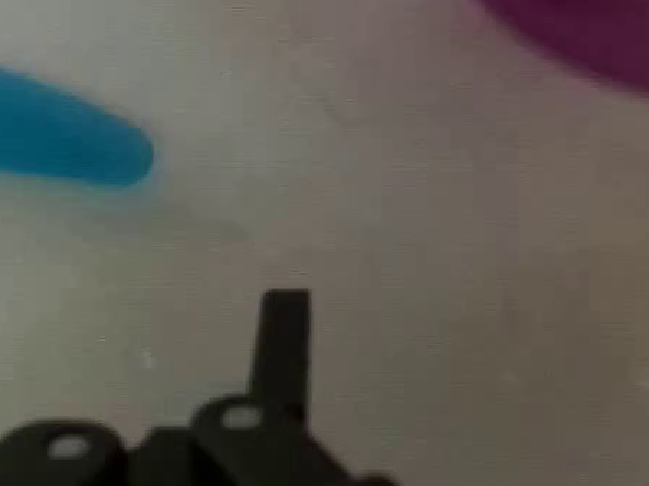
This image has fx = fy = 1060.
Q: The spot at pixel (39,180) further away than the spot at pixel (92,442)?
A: Yes
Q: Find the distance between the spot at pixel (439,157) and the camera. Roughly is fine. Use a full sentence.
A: Relative to the camera, the spot at pixel (439,157) sits at a depth of 20 cm.
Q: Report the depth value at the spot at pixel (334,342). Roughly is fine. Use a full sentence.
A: Relative to the camera, the spot at pixel (334,342) sits at a depth of 20 cm.
